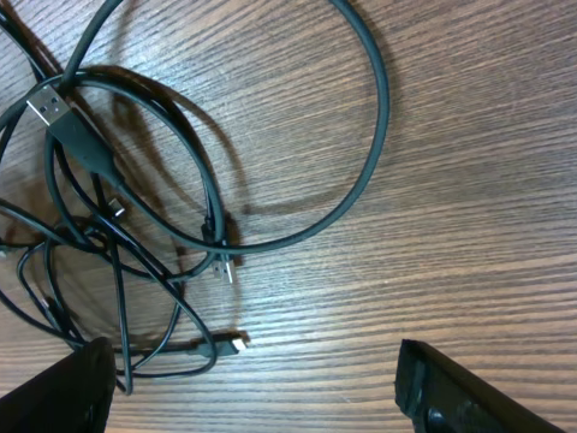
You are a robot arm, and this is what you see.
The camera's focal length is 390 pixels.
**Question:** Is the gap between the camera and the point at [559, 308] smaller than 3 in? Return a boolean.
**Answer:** false

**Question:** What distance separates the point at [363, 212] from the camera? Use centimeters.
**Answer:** 16.4 cm

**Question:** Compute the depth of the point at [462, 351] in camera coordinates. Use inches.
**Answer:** 7.2 in

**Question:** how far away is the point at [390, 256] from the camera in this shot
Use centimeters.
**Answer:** 17.0 cm

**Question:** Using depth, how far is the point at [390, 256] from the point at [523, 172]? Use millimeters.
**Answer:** 58 mm

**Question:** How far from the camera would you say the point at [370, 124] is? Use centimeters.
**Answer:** 14.8 cm

